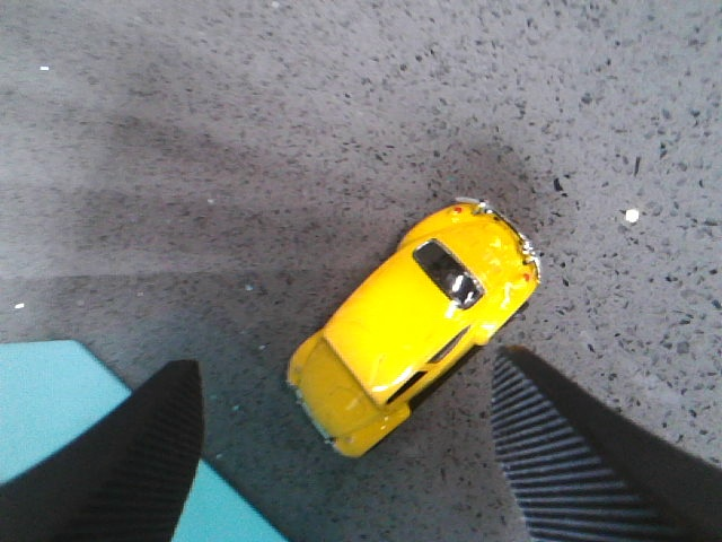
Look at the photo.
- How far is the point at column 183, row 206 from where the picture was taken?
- around 300 millimeters
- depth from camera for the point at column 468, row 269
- around 182 millimeters
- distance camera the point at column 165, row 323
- around 308 millimeters
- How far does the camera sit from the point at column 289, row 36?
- around 265 millimeters
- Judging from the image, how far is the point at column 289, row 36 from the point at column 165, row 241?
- around 129 millimeters
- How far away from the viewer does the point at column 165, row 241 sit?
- around 307 millimeters
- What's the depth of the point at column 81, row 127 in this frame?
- around 338 millimeters
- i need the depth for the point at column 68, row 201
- around 345 millimeters
